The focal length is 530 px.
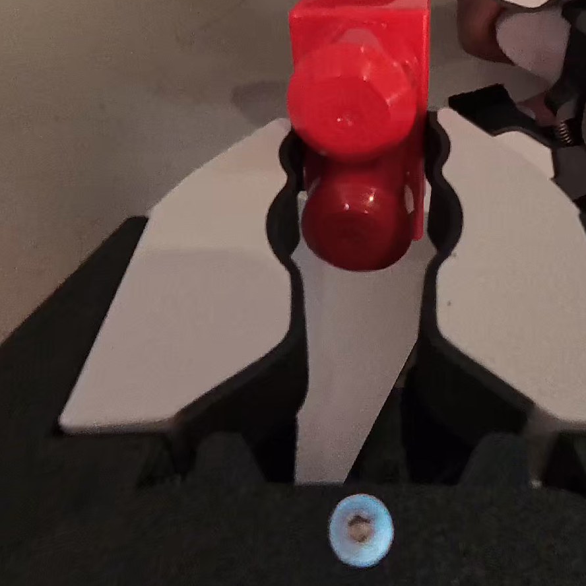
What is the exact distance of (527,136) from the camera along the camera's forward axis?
162 millimetres

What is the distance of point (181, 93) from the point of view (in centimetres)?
24.8

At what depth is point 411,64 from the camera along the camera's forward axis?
106 mm

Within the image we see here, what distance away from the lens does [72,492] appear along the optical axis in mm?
66

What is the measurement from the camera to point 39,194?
9.64 inches

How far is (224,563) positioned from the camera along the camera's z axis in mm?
56

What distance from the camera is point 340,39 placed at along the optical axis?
0.10m

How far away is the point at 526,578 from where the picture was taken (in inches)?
2.01
